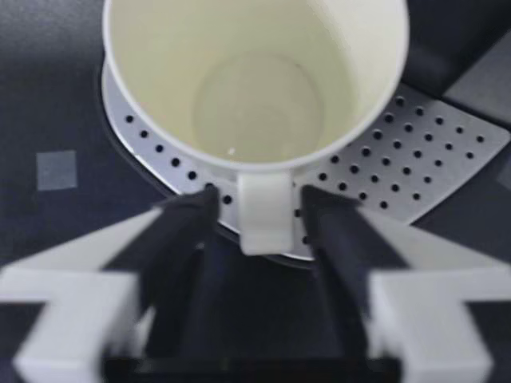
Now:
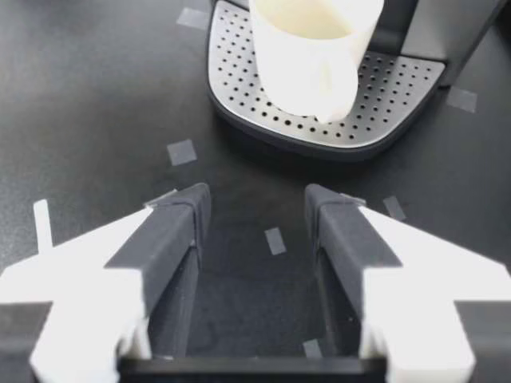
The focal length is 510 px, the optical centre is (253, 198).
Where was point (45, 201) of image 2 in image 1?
out of view
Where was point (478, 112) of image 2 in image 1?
out of view
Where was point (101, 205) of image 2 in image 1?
out of view
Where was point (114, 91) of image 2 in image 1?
out of view
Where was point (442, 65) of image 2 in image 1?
[507, 136]
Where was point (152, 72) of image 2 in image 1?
[44, 13]
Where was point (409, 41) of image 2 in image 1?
[460, 87]
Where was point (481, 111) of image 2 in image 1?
out of view
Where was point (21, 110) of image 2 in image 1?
out of view
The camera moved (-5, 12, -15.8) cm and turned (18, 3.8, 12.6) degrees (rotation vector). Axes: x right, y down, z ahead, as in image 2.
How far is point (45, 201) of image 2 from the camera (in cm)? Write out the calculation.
In image 1: out of view, so can't triangulate
Depth by eye ≈ 37.1 cm
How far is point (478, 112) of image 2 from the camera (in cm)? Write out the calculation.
In image 1: out of view, so can't triangulate
Depth by eye ≈ 40.0 cm
